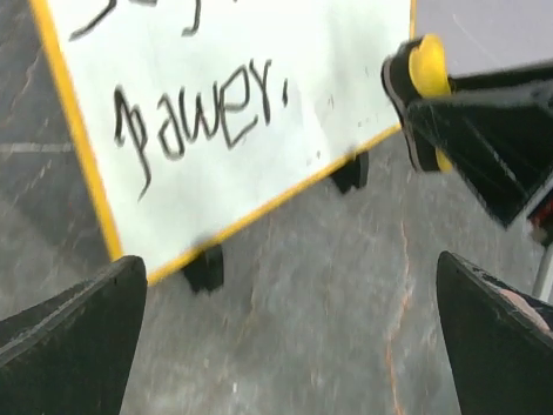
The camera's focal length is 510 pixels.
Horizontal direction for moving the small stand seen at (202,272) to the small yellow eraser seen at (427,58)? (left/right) right
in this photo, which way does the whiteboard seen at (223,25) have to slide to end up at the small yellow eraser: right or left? right
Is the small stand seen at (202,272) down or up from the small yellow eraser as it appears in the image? down
